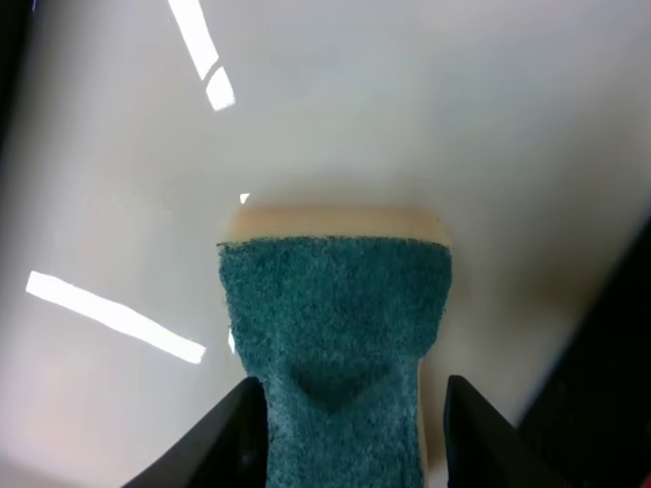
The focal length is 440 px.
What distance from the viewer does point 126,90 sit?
119 mm

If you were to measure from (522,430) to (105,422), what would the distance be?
0.439ft

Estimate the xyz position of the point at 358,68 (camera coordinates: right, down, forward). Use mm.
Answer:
(9, -45, 114)

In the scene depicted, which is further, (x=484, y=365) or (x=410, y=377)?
(x=484, y=365)

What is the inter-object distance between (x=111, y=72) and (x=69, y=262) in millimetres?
55

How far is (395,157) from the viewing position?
0.389 ft

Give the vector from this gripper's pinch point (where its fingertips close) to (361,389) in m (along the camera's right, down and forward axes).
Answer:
(0.003, 0.002, 0.014)

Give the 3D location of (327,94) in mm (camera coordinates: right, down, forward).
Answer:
(1, -39, 116)

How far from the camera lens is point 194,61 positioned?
11.6 centimetres

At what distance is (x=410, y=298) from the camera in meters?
0.100

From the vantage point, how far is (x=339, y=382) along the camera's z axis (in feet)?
0.358

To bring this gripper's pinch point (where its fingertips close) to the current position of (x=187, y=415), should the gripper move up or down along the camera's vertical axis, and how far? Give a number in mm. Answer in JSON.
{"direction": "down", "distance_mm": 21}

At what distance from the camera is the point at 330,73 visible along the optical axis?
0.114m

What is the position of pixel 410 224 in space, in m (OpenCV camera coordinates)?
(0.024, -0.006, 0.123)

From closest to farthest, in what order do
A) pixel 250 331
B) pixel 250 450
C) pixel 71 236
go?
pixel 250 450 < pixel 250 331 < pixel 71 236

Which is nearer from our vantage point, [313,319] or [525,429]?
[313,319]

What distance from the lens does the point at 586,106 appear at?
0.111 m

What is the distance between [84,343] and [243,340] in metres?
0.063

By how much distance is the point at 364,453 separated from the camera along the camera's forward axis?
114 mm

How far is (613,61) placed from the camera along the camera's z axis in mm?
108

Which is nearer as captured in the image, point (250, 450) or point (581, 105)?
point (250, 450)

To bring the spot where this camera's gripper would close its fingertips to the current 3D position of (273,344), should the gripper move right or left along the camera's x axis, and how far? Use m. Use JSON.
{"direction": "left", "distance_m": 0.018}

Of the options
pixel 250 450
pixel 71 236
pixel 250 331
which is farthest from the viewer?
pixel 71 236

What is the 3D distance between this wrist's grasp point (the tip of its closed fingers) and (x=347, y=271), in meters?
0.028

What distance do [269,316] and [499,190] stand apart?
0.070 metres

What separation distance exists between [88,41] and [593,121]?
0.437 ft

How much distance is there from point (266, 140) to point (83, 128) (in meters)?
0.049
